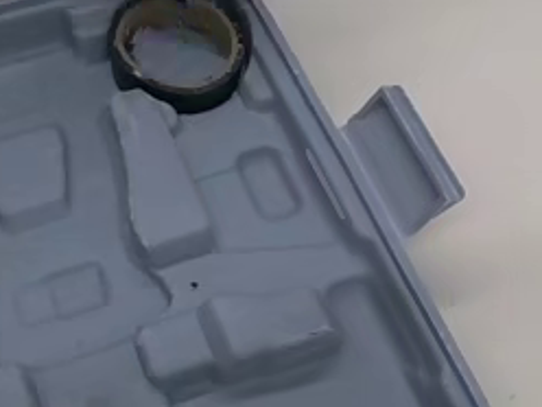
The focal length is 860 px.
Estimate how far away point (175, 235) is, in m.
0.23
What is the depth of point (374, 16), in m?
0.29
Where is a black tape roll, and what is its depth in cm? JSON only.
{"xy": [215, 18], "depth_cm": 26.6}
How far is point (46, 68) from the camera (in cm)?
26.5
